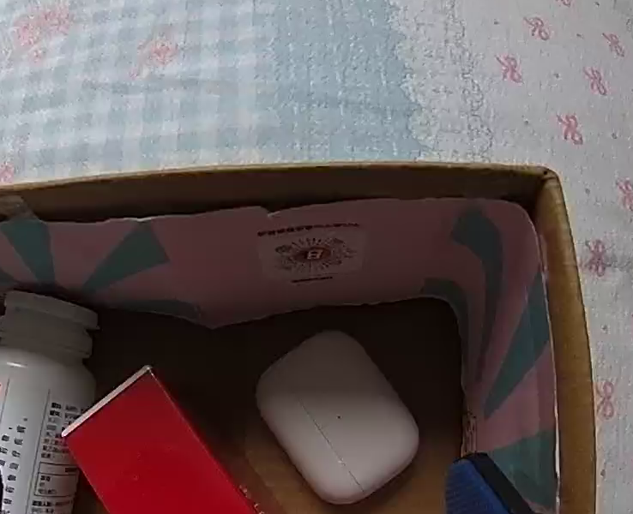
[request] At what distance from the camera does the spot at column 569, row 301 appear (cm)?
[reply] The range from the camera to the spot at column 569, row 301 is 10.4 cm.
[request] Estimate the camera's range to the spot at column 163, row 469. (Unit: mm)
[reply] The spot at column 163, row 469 sits 150 mm from the camera.
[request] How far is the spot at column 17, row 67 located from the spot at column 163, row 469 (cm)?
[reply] Measured point to point, the spot at column 17, row 67 and the spot at column 163, row 469 are 23.8 cm apart.
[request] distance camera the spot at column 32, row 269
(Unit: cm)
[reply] Relative to the camera, the spot at column 32, row 269 sits at a depth of 15.7 cm.
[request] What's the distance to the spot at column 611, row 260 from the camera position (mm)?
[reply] The distance between the lens and the spot at column 611, row 260 is 207 mm.
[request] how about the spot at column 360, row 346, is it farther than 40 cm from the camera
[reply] no
